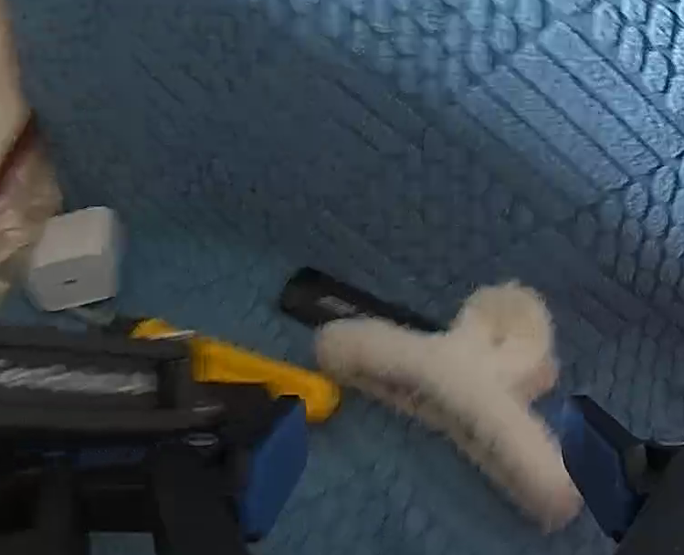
- What distance is there between the spot at pixel (x=71, y=308) and the spot at pixel (x=95, y=490), in cm?
- 26.9 centimetres
- Which is at less depth: the spot at pixel (x=455, y=191) or the spot at pixel (x=95, y=490)?
- The spot at pixel (x=95, y=490) is the nearer one.
- For this image, determine the depth of the spot at pixel (x=584, y=172). (in cm)
- It's roughly 19.7 centimetres from the lens.
